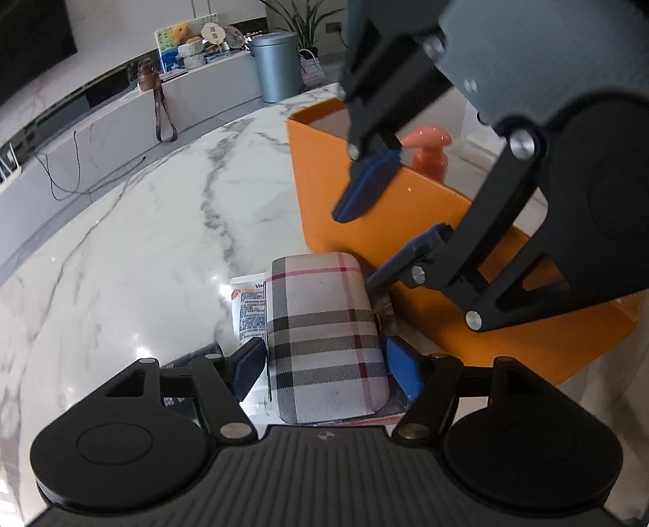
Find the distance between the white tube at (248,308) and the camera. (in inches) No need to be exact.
8 inches
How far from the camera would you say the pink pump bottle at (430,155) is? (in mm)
180 millimetres
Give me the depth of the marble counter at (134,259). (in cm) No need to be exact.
26 centimetres
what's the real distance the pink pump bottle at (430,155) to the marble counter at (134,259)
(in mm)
280 millimetres
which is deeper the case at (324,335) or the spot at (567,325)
the case at (324,335)
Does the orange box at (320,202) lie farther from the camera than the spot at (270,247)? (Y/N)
N
